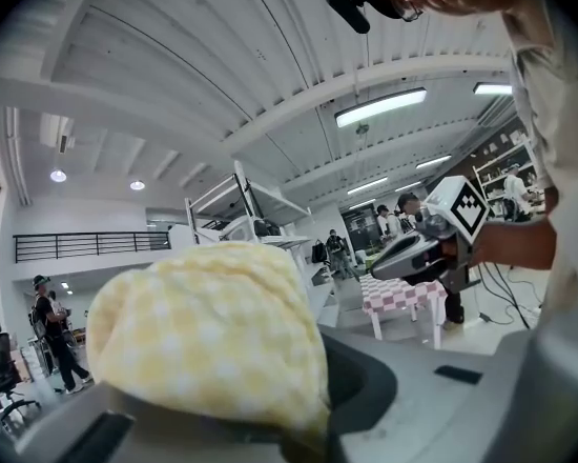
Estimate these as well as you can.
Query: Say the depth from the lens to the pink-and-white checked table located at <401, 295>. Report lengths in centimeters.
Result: 101.3
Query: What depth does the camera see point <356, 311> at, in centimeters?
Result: 246.1
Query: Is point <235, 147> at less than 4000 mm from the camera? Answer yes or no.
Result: Yes.
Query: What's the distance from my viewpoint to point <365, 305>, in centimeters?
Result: 110.9
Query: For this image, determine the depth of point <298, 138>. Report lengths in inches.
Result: 89.6
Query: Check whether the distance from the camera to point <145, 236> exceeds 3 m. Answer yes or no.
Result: Yes.
